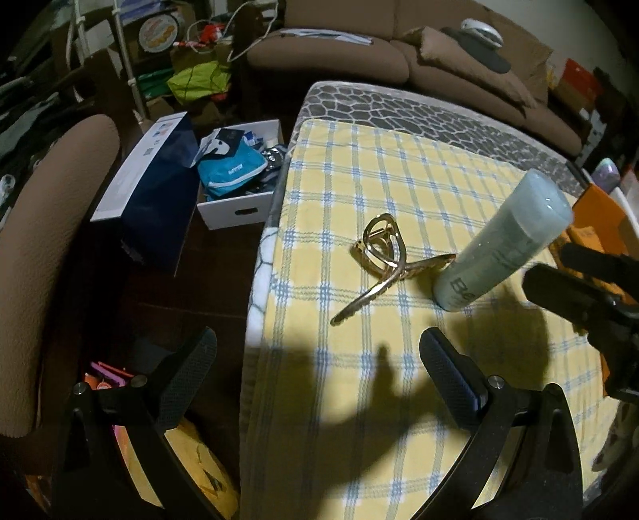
200 millimetres: is the pale blue-green bottle @ <504, 242> farther than that from the camera?
1: No
2: Yes
1
how far past the yellow checked cloth @ <383, 192> is the dark blue box @ <156, 200>, depth-wise
1: 422 millimetres
2: 253 millimetres
3: 151 millimetres
4: 91 millimetres
2
Find which of point <177, 411> and point <369, 297> lies farther from the camera.
1: point <369, 297>
2: point <177, 411>
1
Which has the lower depth value, point <418, 269> or point <312, 169>?
1: point <312, 169>
2: point <418, 269>
2
At what distance from the camera does point <222, 160> appear?
1: 125 millimetres
2: 275 millimetres
3: 604 millimetres
3
From this vantage point, how far off is point <458, 162>?
1: 431 millimetres
2: 265 millimetres
3: 163 millimetres
4: 701 millimetres
2
Are the camera and point <282, 111> separated by more than 2000 millimetres?
1: Yes
2: No
2
How far would I have to move to get from the yellow checked cloth @ <383, 192> to point <177, 411> in a straight line?
1: 225 millimetres
2: 135 millimetres
1
